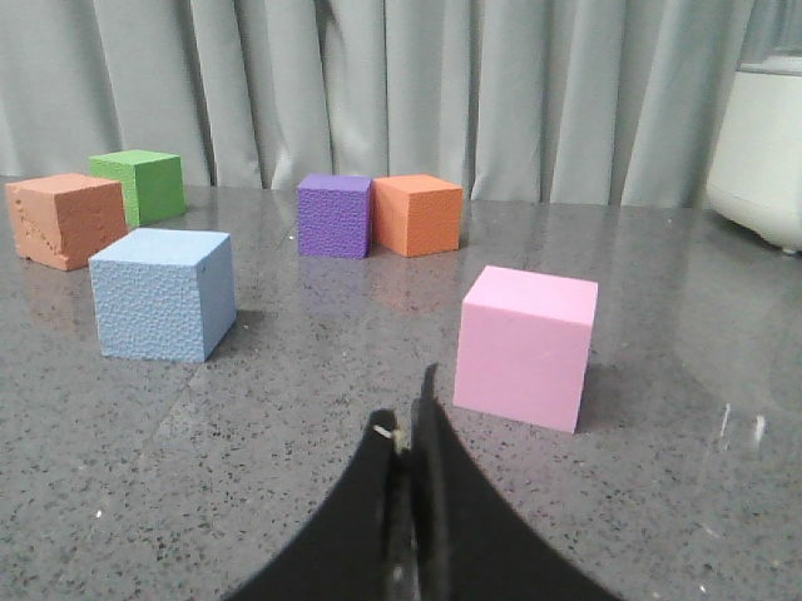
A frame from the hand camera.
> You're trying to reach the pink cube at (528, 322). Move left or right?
right
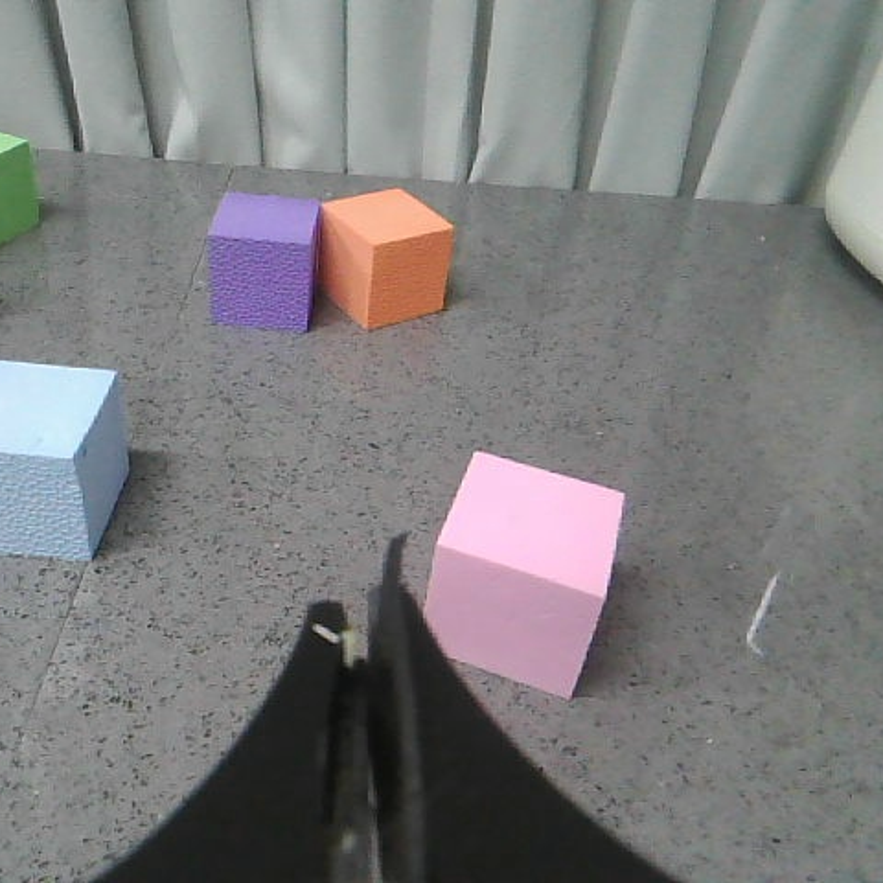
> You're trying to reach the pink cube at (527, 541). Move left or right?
right
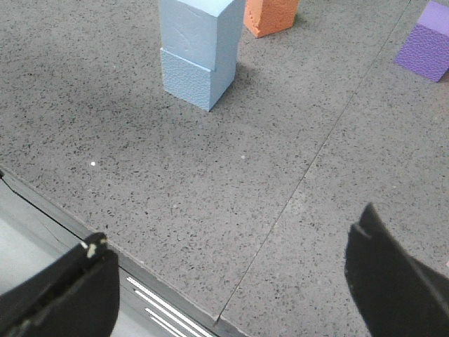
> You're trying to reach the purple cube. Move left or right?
right
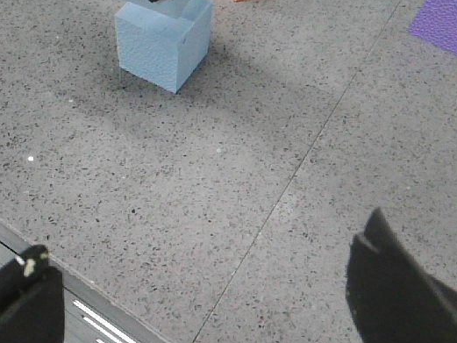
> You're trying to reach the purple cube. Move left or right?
right
